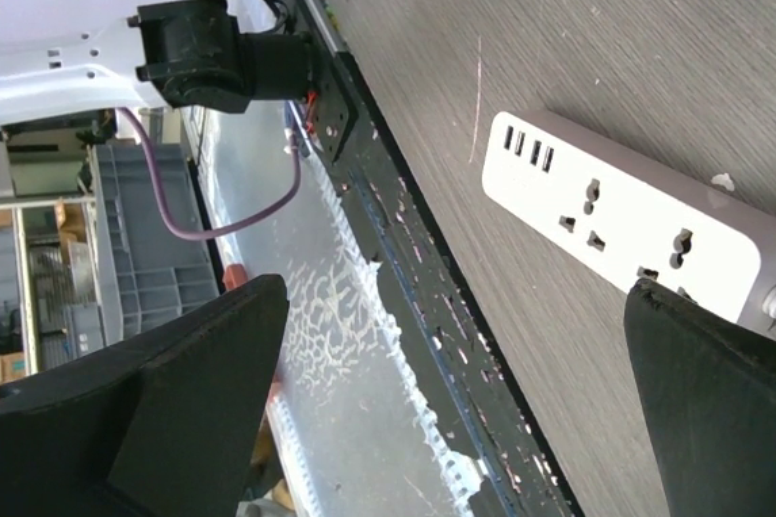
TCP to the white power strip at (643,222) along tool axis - 71 mm
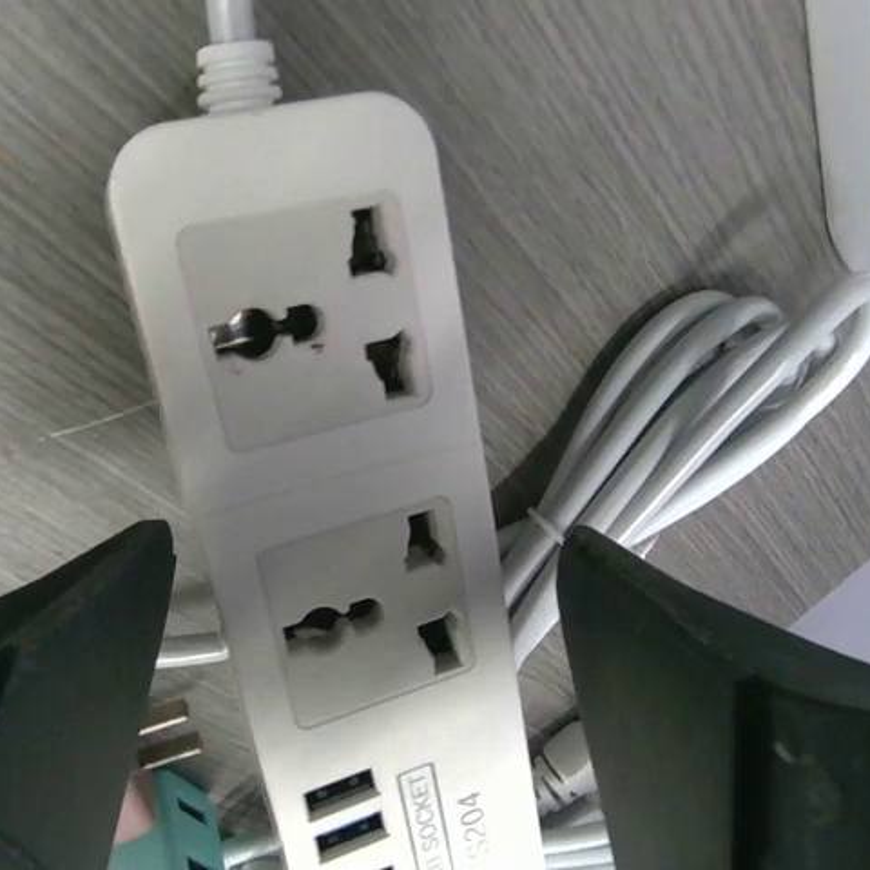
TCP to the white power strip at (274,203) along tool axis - 20 mm
